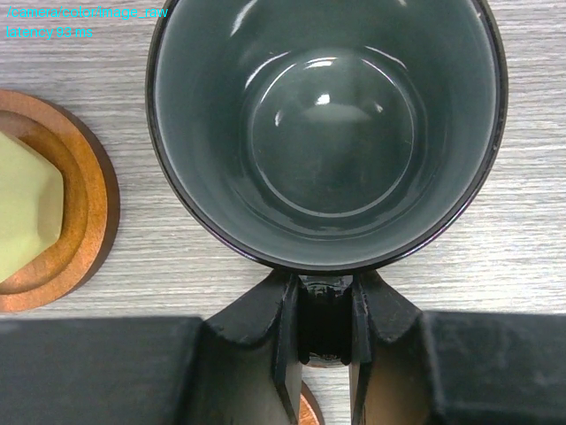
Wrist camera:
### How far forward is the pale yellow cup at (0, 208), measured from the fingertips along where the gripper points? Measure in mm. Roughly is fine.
9 millimeters

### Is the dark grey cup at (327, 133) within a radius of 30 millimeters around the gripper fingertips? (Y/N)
N

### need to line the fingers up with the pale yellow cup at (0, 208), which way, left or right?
left

